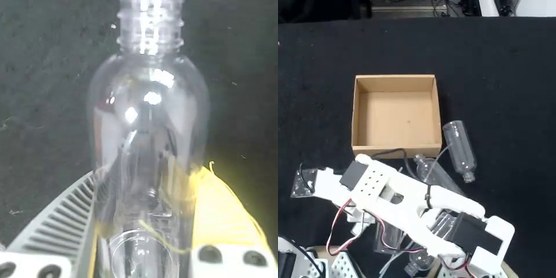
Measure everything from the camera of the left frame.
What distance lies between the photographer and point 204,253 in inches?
3.03

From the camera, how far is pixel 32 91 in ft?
0.480

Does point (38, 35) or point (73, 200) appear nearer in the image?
point (73, 200)

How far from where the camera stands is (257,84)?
0.133m

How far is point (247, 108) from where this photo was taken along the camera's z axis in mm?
137

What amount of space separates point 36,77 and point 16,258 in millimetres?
99

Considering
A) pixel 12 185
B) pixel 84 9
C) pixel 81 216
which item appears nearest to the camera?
pixel 81 216

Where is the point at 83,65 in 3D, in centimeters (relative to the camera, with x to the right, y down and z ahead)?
(-2.9, -3.9, 13.9)

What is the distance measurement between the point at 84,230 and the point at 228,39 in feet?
0.354

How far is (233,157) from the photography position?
0.146 m

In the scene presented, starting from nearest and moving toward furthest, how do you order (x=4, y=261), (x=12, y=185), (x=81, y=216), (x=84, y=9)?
(x=4, y=261)
(x=81, y=216)
(x=84, y=9)
(x=12, y=185)

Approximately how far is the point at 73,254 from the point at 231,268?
0.150ft

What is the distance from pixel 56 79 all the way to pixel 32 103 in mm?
20

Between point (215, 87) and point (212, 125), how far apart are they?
0.021 meters

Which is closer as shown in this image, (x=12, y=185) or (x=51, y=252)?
(x=51, y=252)

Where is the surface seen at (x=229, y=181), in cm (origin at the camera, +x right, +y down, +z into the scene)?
(5.2, 2.4, 15.1)

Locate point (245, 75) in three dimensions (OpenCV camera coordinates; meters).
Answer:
(0.054, -0.032, 0.132)

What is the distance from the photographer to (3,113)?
152mm

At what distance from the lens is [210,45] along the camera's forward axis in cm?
12.9

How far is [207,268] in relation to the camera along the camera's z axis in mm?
73

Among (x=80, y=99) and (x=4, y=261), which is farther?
(x=80, y=99)

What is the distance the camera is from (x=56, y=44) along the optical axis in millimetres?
137

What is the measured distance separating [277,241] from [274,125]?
7.5cm
